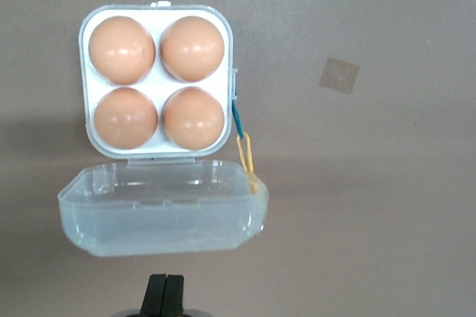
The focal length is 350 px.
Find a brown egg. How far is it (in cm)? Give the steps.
Location: (121, 48)
Opposite edges: (97, 26), (146, 75)
Span in pixels = √((146 − 97)² + (75 − 26)²) = 69 px
True span ≈ 4.3 cm
Depth = focal length × true span / span in pixels = 350 × 4.3 / 69 = 21.8 cm
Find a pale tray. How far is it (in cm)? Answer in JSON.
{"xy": [157, 147], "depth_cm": 24.1}
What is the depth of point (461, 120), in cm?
30.7
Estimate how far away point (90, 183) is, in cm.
23.4
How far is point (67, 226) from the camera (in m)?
0.165
